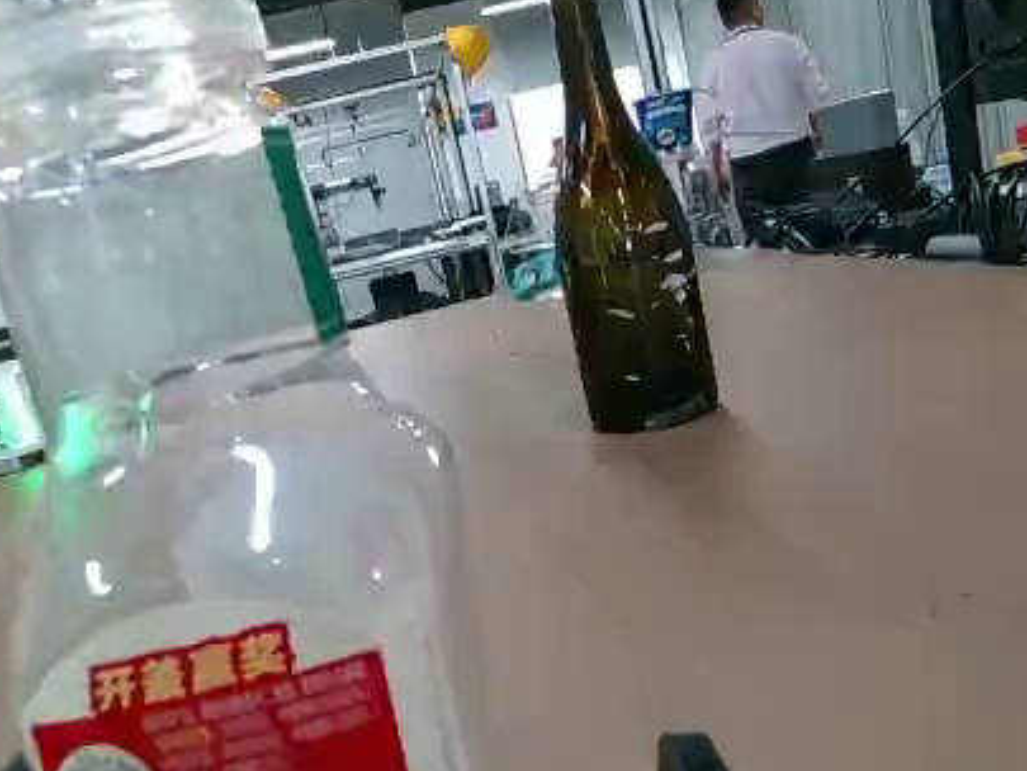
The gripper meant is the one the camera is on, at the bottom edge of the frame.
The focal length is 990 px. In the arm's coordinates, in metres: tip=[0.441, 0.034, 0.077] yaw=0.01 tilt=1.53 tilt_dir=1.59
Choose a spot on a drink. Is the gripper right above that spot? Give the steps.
Drink: at (226, 541)
Spot straight below the gripper: below the image
Offset right in the image: about 0.000 m
Offset up in the image: about -0.056 m (measured in the arm's xy plane; from this camera angle, the point appears above the landing spot)
Image right, in the arm's axes = (cos(yaw), sin(yaw)) = (cos(0.01), sin(0.01)) = (1.000, 0.010)
Image up, in the arm's axes = (-sin(yaw), cos(yaw)) = (-0.010, 1.000)
Move = offset right * image right + offset up * image up = 0.000 * (1.000, 0.010) + (-0.056) * (-0.010, 1.000) = (0.001, -0.056) m
New position = tip + move = (0.441, 0.034) + (0.001, -0.056) = (0.442, -0.022) m
Length of the move = sqrt(0.001^2 + (-0.056)^2) = 0.056 m
Lined up (within 0.02 m)? 0.056 >= 0.02, so no
